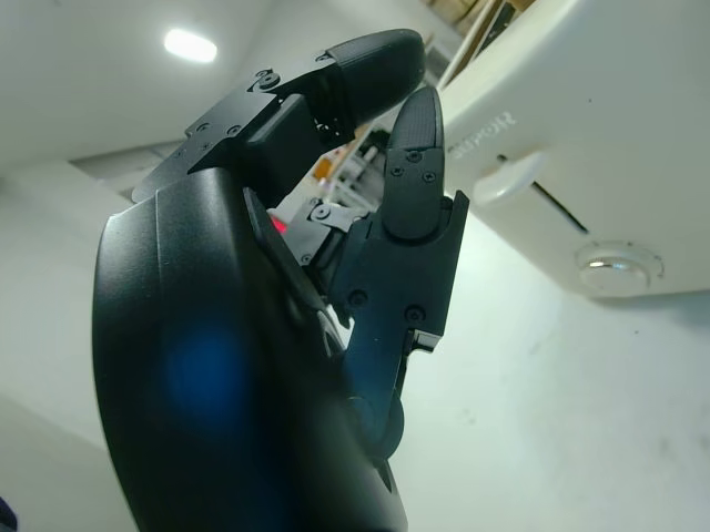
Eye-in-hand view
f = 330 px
larger camera distance the surface at [546, 73] or the dial seen at [620, 266] - the dial seen at [620, 266]
viewer distance to the lever seen at [504, 177] - 15.3 centimeters
viewer distance to the surface at [549, 124] - 13.4 centimeters
camera-nearest of the surface at [142, 116] and the surface at [558, 510] - the surface at [558, 510]
the surface at [668, 224] distance from lens - 14.3 centimeters
the surface at [586, 334] distance from lens - 21.0 centimeters
